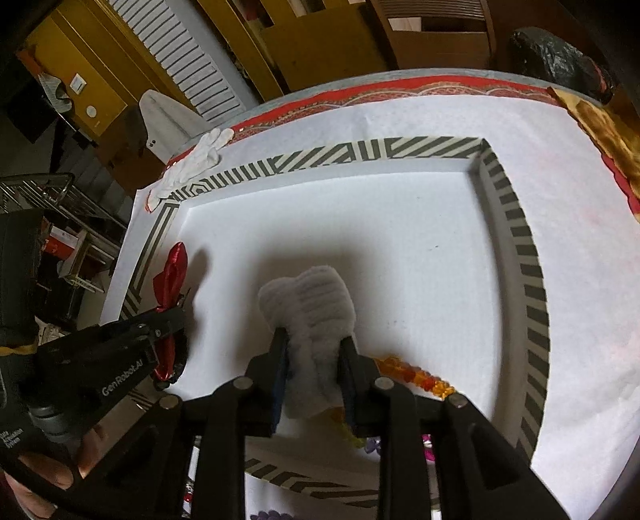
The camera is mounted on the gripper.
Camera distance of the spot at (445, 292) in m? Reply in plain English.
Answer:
Somewhere near 0.135 m.
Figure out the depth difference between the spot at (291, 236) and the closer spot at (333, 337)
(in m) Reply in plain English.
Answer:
About 0.085 m further away.
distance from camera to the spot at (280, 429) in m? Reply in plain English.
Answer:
Its depth is about 0.135 m.
